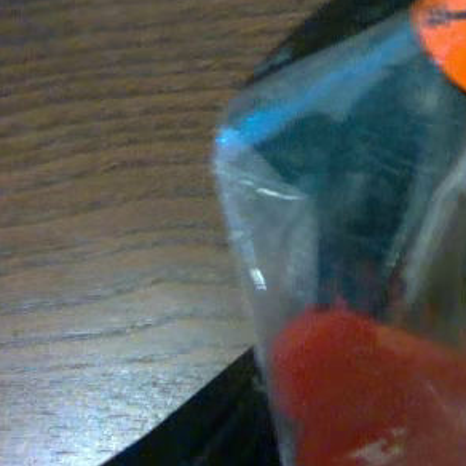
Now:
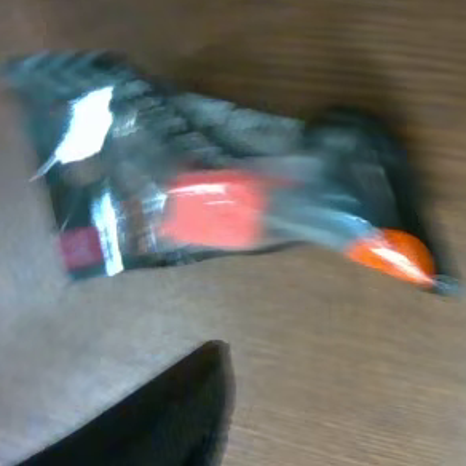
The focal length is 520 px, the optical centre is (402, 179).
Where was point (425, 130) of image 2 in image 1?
out of view
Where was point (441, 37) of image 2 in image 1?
out of view
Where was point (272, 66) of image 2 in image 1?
out of view
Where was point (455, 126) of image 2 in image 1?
out of view
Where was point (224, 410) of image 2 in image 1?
on the gripper
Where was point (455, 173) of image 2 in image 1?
out of view
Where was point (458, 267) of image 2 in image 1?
out of view
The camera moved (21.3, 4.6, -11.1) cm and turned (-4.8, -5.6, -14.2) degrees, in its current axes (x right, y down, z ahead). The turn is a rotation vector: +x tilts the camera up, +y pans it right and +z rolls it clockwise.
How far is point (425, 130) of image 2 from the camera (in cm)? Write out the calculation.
Match in image 1: out of view, so can't triangulate
Estimated depth: about 16.2 cm
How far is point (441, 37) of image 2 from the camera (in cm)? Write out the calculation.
Match in image 1: out of view, so can't triangulate
Estimated depth: about 15.6 cm
